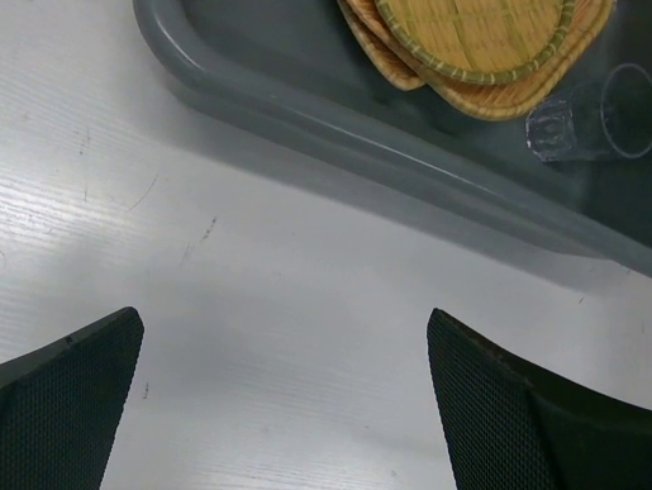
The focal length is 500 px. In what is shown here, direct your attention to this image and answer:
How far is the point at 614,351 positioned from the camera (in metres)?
0.60

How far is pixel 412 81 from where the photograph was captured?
1.345ft

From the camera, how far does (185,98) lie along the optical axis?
36.5cm

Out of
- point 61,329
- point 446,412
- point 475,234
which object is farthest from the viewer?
point 475,234

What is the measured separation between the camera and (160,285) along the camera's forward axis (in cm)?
36.3

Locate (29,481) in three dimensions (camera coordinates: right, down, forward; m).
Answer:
(-0.053, 0.043, 0.085)

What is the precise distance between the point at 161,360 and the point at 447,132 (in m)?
0.33

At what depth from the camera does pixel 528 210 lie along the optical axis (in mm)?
333

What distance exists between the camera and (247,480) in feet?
1.29

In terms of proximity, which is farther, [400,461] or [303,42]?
[400,461]

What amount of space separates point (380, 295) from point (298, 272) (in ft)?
0.28

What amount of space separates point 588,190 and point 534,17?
0.21 meters

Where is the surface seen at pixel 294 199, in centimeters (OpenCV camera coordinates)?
(-2.7, -3.7, 41.2)

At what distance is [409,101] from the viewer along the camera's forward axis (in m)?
0.46

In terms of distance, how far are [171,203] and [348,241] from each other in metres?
0.15

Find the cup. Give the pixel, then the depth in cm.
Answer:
[594,125], 45.4 cm

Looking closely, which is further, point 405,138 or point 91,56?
point 91,56

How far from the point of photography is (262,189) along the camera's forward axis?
400mm
